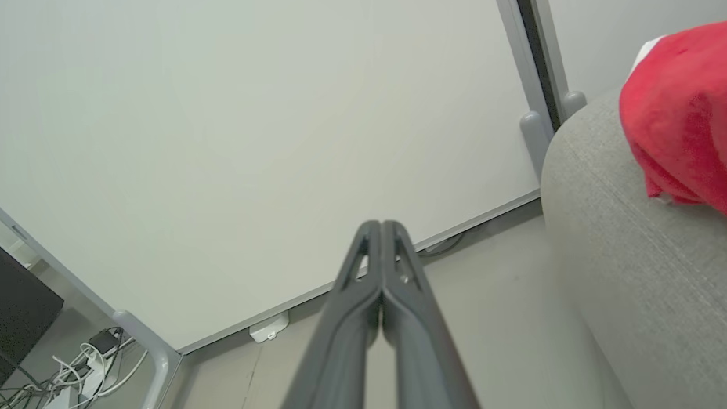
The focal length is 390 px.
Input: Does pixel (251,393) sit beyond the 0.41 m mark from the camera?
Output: yes
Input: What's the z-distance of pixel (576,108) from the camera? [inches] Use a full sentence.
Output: The camera is separated from pixel (576,108) by 26.5 in.
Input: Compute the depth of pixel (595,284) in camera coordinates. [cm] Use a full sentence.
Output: The estimated depth of pixel (595,284) from the camera is 33.3 cm.
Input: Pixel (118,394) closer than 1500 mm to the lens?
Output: yes
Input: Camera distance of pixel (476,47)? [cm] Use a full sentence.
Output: Pixel (476,47) has a depth from the camera of 62.3 cm.
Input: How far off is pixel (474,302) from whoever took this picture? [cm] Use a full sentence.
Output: In this image, the depth of pixel (474,302) is roughly 71.9 cm.
